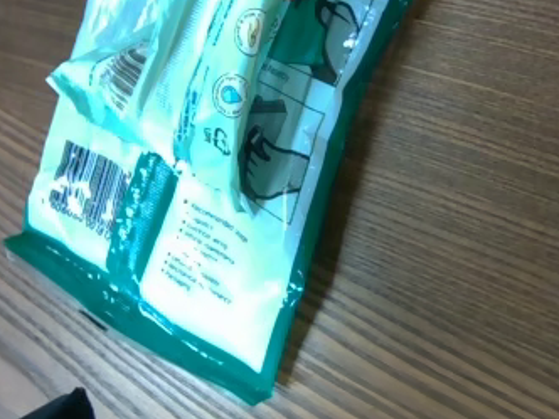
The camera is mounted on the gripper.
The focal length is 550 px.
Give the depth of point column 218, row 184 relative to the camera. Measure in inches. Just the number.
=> 7.5
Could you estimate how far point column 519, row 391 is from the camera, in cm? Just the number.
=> 16.2
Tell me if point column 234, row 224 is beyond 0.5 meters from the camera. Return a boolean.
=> false
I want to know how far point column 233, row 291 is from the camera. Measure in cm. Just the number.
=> 20.5
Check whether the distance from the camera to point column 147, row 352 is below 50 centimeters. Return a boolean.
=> true
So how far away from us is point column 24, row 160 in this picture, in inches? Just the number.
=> 11.0
